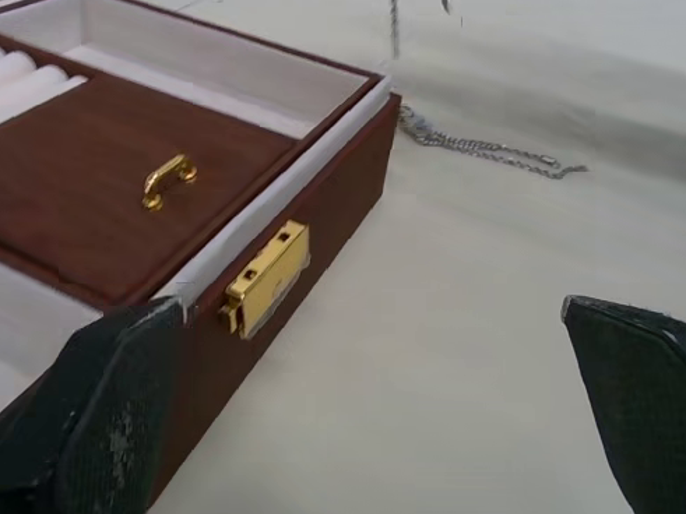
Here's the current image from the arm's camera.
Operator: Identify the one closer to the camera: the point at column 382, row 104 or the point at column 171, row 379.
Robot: the point at column 171, row 379
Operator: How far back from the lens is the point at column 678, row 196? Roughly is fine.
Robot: 11 in
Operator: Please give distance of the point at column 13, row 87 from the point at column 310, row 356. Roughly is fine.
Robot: 5 in
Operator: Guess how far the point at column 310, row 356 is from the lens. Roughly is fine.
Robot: 7 in
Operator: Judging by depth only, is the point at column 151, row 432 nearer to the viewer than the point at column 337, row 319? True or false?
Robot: true
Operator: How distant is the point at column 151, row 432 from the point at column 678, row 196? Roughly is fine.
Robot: 12 in
